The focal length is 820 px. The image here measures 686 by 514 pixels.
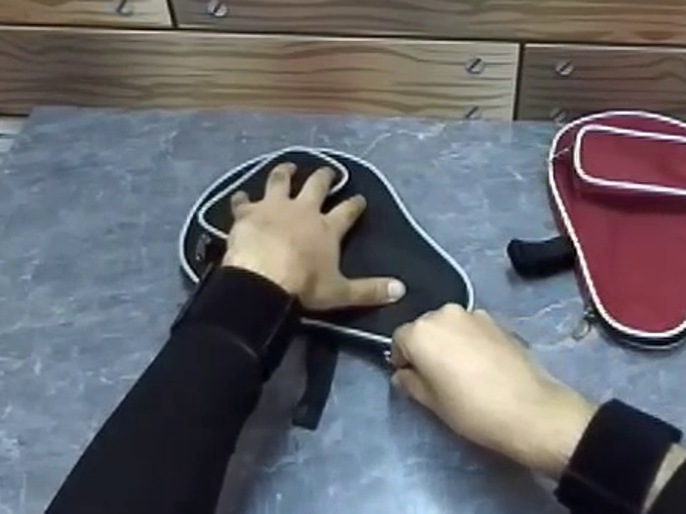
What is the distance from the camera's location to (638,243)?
2.421 feet

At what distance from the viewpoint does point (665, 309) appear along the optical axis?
0.691 m

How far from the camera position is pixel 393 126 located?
883 millimetres

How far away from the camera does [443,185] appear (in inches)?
32.43

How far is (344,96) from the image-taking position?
2.912 feet

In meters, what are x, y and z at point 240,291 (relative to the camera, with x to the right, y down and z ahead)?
(-0.068, 0.022, 0.577)

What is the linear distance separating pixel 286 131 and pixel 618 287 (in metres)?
0.391

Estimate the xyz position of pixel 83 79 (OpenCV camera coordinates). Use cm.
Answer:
(-27.8, -19.3, 91.2)

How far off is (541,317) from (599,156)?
0.564ft

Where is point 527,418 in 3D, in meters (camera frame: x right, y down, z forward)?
(0.120, 0.104, 0.537)

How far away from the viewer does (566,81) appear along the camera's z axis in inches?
32.65

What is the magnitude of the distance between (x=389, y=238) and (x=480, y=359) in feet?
0.656

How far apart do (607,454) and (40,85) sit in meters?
0.715

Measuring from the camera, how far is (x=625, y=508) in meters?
0.496

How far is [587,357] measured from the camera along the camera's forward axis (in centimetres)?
68.9

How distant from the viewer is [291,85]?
34.63 inches
